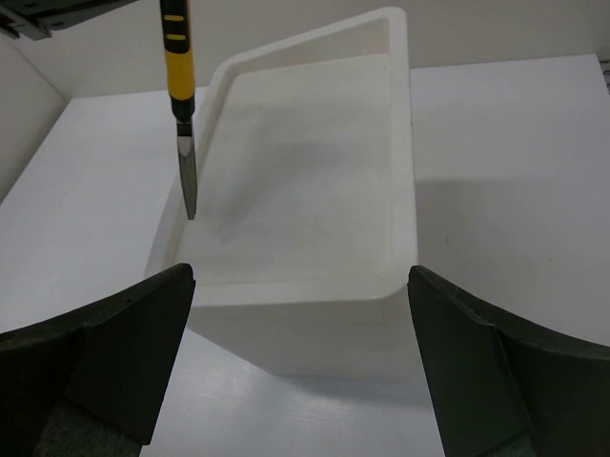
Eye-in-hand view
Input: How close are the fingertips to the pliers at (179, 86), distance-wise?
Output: 5.0 inches
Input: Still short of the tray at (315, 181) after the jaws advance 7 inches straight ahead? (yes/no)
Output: no
